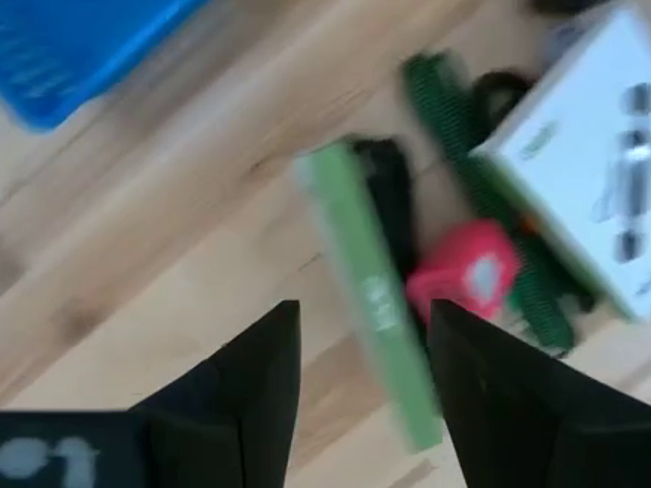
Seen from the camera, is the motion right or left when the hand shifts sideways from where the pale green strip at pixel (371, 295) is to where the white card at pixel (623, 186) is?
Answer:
right
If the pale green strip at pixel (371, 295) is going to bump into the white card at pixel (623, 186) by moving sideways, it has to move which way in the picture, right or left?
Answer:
right
